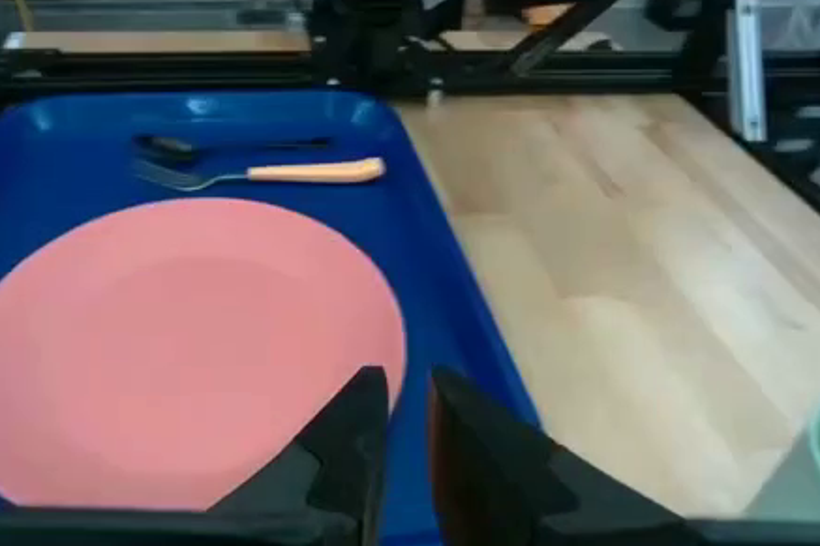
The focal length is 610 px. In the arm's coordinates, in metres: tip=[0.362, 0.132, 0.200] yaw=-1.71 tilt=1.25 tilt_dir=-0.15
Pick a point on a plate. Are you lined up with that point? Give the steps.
Plate: pixel (173, 348)
Where the gripper would land, going straight down: below the picture
Gap right in the picture: about -0.113 m
Gap up in the picture: about 0.197 m
Picture right, in the arm's axes = (cos(yaw), sin(yaw)) = (cos(-1.71), sin(-1.71)) = (-0.139, -0.990)
Picture up, in the arm's axes = (-sin(yaw), cos(yaw)) = (0.990, -0.139)
Move = gap right * picture right + gap up * picture up = -0.113 * (-0.139, -0.990) + 0.197 * (0.990, -0.139) = (0.211, 0.084) m
Target = tip + move = (0.362, 0.132) + (0.211, 0.084) = (0.573, 0.216) m
Length of the move = sqrt(0.211^2 + 0.084^2) = 0.227 m
Lined up (within 0.02 m)? 0.227 >= 0.02, so no
